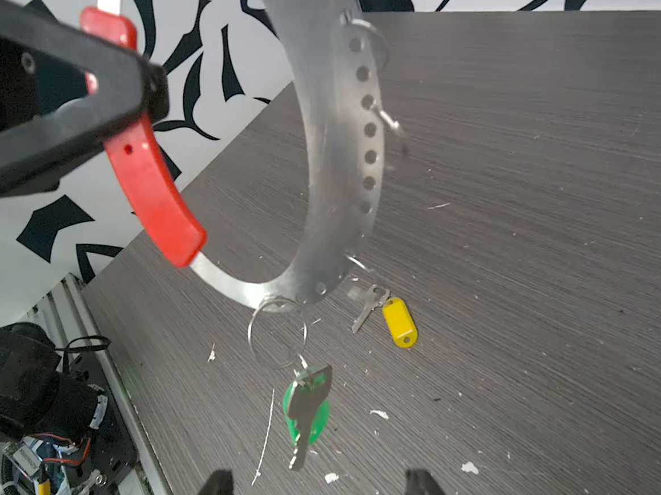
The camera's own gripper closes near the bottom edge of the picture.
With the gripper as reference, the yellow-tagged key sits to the right.
